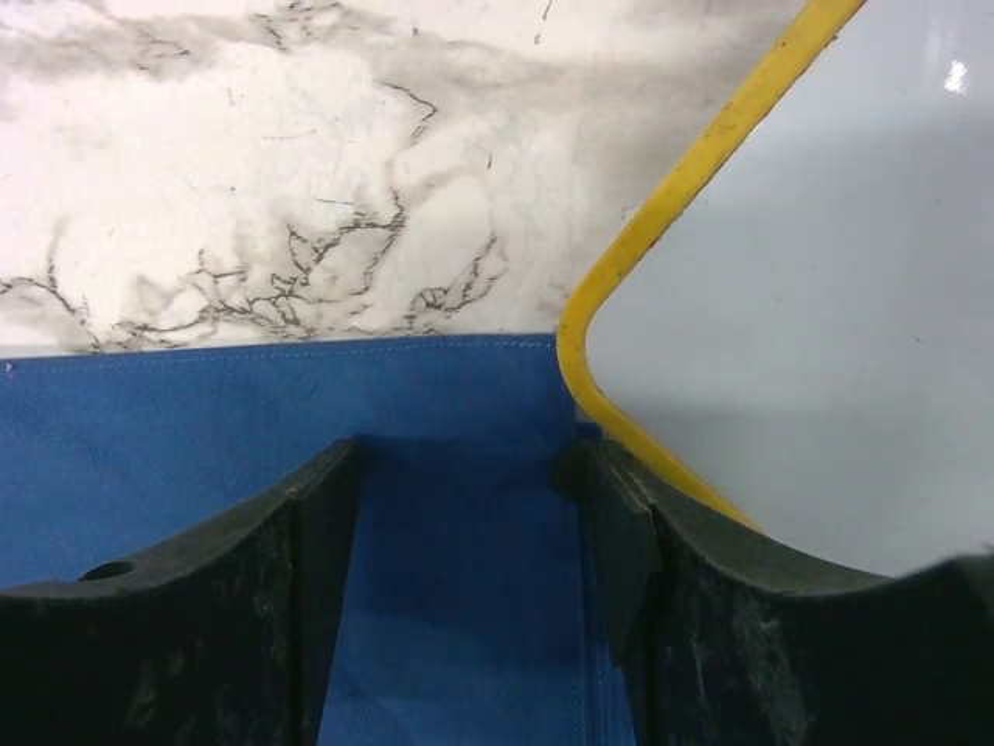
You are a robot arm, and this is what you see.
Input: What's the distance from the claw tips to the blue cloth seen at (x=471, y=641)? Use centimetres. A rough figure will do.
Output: About 5 centimeters.
